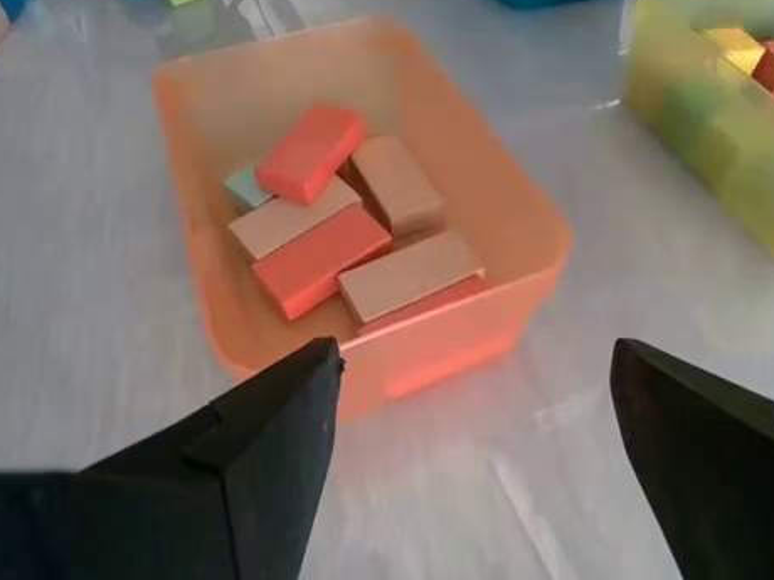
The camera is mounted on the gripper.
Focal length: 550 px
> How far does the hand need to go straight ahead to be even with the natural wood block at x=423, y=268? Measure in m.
I'd say 0.136 meters.
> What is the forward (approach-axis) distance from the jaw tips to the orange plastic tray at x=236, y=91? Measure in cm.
Approximately 19.5 centimeters.
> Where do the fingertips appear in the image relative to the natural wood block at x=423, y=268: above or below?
The fingertips appear below the natural wood block at x=423, y=268 in the image.
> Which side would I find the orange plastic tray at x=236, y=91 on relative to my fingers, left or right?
The orange plastic tray at x=236, y=91? left.
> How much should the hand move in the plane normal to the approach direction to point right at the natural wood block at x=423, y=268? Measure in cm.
The alignment correction needed for the natural wood block at x=423, y=268 in the gripper's frame is 1.0 centimeters left and 2.7 centimeters down.
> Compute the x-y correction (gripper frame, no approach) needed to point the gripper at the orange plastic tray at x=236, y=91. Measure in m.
The in-plane displacement from the gripper axis to the orange plastic tray at x=236, y=91 amounts to 0.105 meters left and 0.046 meters up.
